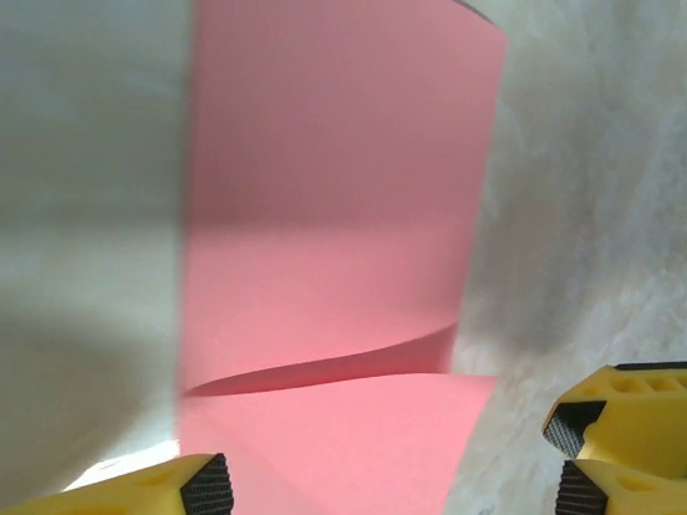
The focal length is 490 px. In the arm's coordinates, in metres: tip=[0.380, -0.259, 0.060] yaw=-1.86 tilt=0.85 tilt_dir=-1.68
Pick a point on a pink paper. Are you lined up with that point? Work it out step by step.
Pink paper: pixel (344, 111)
Spot straight below the gripper: (262, 402)
Offset right in the picture ≈ 0.028 m
Offset up in the picture ≈ 0.069 m
Picture right, in the arm's axes = (cos(yaw), sin(yaw)) = (cos(-1.86), sin(-1.86)) = (-0.285, -0.958)
Picture up, in the arm's axes = (-sin(yaw), cos(yaw)) = (0.958, -0.285)
Move = offset right × picture right + offset up × picture up = 0.028 × (-0.285, -0.958) + 0.069 × (0.958, -0.285) = (0.058, -0.046) m
New position = tip + move = (0.380, -0.259) + (0.058, -0.046) = (0.438, -0.305) m
Distance to move = √(0.058² + (-0.046)²) = 0.074 m
Lined up (within 0.02 m)? 0.074 ≥ 0.02, so no
